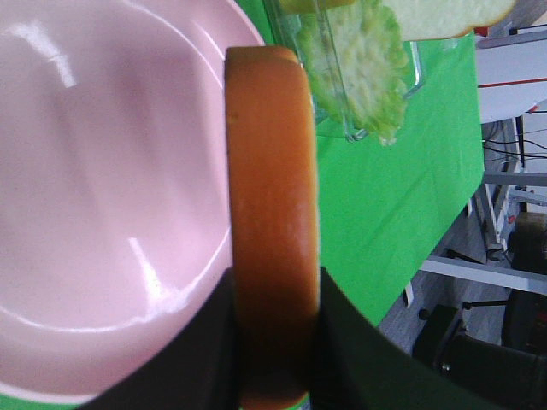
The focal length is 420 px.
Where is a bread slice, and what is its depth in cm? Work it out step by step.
Pixel: (270, 131)
Opposite edges: (232, 229), (317, 225)
Size in pixels = sqrt((317 - 232)^2 + (229 - 225)^2) = 85 px
Physical size ≈ 1.6 cm
Distance = focal length * physical size / size in pixels = 420 * 1.6 / 85 = 7.9 cm
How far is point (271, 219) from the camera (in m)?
0.079
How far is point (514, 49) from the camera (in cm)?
157.0
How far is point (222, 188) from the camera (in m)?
0.269
